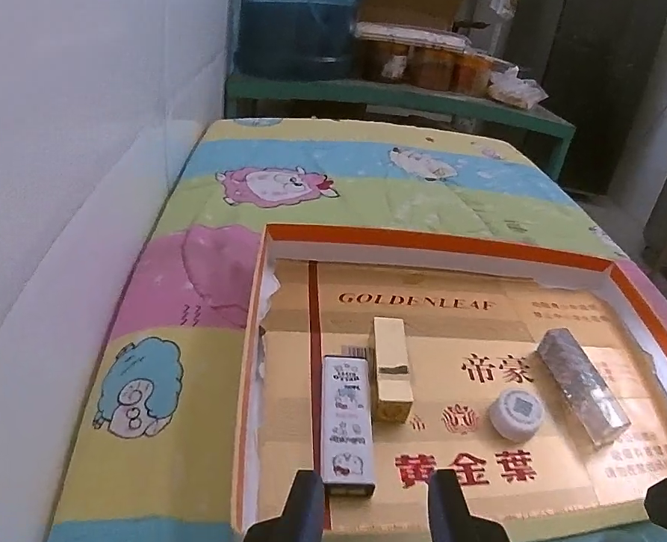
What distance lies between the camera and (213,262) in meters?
0.343

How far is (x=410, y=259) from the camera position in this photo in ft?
1.152

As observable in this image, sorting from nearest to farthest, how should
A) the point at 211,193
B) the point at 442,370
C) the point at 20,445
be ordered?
1. the point at 20,445
2. the point at 442,370
3. the point at 211,193

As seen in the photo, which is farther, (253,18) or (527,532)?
(253,18)

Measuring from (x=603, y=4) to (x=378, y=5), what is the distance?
132.9 cm

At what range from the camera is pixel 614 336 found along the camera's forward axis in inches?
12.23

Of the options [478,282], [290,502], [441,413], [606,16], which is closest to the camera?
[290,502]

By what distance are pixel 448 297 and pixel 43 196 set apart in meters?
0.273

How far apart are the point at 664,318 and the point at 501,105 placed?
775mm

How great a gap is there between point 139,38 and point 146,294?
0.700ft

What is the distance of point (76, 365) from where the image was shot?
0.762 ft

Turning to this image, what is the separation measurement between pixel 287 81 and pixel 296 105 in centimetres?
11.5

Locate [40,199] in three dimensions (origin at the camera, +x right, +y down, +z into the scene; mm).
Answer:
(-147, -44, 197)

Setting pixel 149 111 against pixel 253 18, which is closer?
pixel 149 111

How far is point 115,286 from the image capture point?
1.003 ft

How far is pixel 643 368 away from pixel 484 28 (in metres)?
2.025

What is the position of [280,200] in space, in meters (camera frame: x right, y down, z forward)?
(-0.052, -0.069, 0.444)

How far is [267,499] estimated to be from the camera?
0.188 meters

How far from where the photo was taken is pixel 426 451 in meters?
0.215

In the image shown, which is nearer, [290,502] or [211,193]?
[290,502]

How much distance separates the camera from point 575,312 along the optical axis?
0.333 meters

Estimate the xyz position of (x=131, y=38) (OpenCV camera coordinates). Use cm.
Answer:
(-15.9, -19.0, 30.4)

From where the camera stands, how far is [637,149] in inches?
77.18
